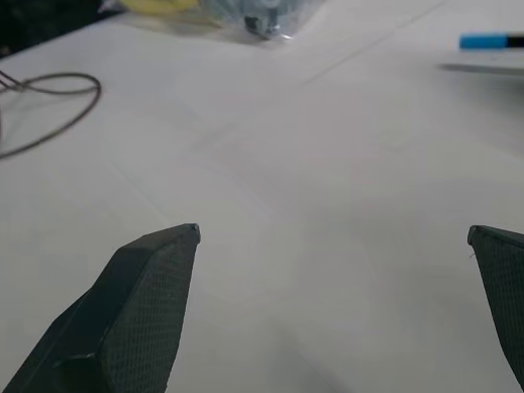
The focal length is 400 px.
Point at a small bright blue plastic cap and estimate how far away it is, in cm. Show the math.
Location: (469, 41)
Edges: (459, 42), (507, 42)
Apparent size = 507 - 459 = 48 px
Actual size ~ 3.7 cm
Distance from the camera = focal length * actual size / apparent size = 400 * 3.7 / 48 = 30.8 cm
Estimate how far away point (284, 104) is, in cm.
32.2
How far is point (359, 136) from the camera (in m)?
0.27
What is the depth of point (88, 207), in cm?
26.6
